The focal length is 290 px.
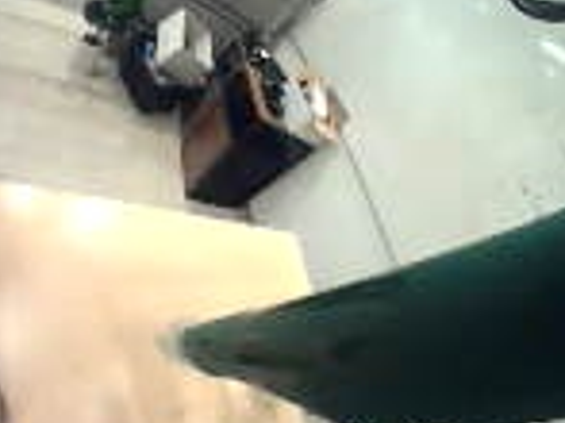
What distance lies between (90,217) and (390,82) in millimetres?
1455

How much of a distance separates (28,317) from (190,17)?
6.400 ft

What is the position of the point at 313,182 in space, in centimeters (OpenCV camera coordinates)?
(17.1, -16.4, 160.9)

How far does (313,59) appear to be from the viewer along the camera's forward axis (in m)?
1.798

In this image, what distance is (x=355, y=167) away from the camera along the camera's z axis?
4.735ft

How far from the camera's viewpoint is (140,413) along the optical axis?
389 mm

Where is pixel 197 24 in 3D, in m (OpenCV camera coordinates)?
(-0.555, -1.256, 1.716)

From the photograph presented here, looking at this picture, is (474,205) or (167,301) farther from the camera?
(474,205)

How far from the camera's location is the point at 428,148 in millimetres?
1200

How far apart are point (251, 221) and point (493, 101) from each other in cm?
150.6

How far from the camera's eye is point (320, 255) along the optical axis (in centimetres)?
147.3

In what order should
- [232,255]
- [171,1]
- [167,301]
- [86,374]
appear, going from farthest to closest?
[171,1]
[232,255]
[167,301]
[86,374]

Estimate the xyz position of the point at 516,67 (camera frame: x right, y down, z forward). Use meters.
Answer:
(1.006, -0.666, 0.965)

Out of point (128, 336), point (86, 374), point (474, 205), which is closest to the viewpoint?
point (86, 374)

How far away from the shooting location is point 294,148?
5.188ft

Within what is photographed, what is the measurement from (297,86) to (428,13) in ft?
2.771

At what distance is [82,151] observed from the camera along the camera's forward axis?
1.327m

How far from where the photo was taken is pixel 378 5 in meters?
1.534

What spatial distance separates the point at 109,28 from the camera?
4.725 ft

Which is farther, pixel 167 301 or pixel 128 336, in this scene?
pixel 167 301

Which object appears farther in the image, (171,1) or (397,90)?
(171,1)

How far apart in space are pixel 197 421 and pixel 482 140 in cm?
135.7

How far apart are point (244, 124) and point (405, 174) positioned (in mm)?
880
